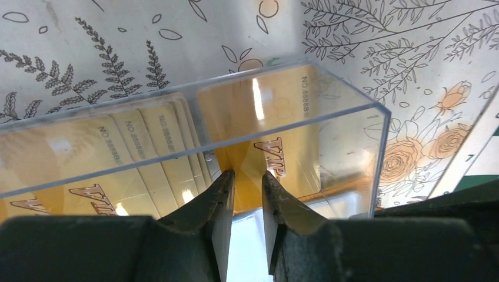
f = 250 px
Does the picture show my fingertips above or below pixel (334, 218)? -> Above
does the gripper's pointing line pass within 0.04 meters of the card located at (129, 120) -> No
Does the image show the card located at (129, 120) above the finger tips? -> Yes
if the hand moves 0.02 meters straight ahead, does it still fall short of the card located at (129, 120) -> No
